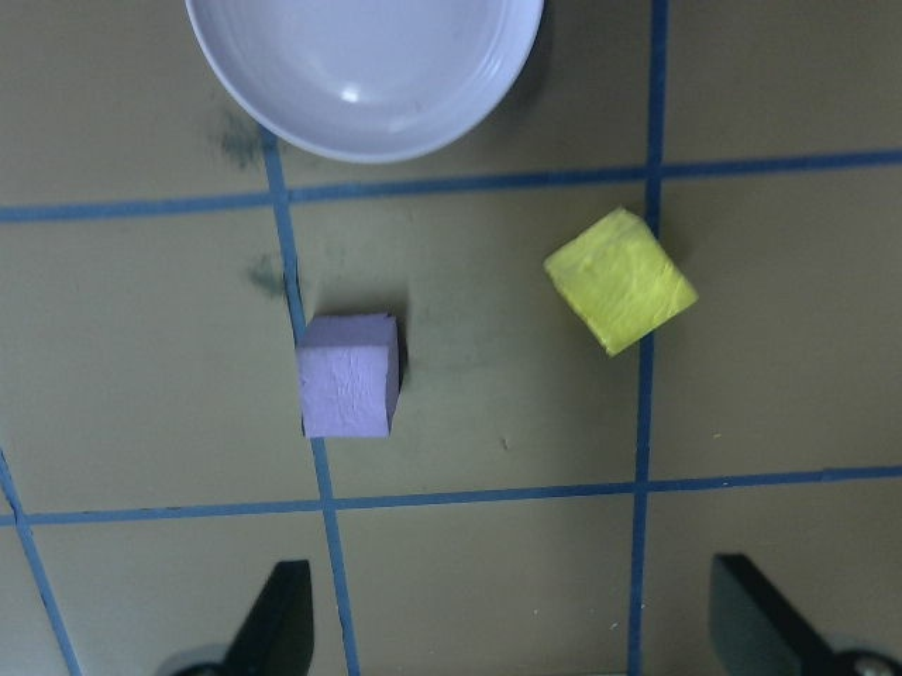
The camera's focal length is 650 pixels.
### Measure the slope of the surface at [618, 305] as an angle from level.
Approx. 1°

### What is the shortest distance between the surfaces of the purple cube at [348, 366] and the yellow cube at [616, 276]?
Approx. 10.2 cm

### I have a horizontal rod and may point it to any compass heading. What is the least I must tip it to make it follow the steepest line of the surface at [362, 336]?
Approx. 89°

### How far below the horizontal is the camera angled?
Approx. 69°

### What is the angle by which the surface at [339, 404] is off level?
Approx. 4°

